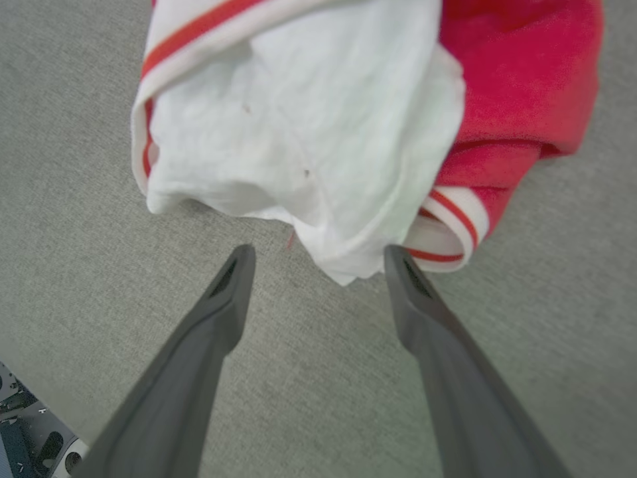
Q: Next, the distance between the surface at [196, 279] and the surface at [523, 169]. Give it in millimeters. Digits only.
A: 139
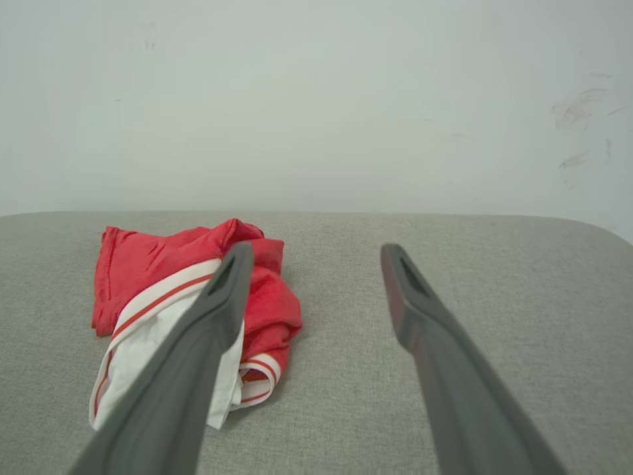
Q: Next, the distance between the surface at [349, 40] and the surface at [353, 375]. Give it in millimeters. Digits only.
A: 510
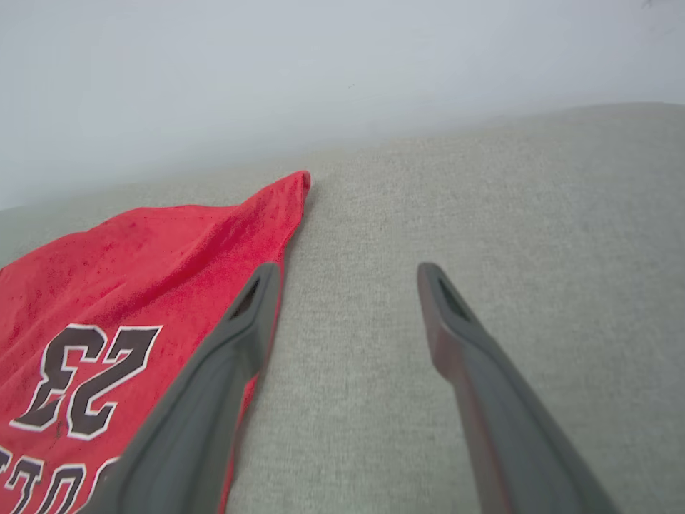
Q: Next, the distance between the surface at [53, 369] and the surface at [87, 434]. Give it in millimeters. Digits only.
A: 71
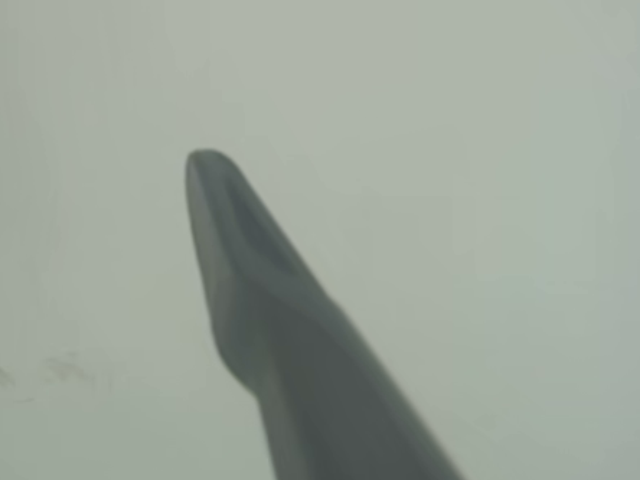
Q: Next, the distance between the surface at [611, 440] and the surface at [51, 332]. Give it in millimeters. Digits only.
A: 747
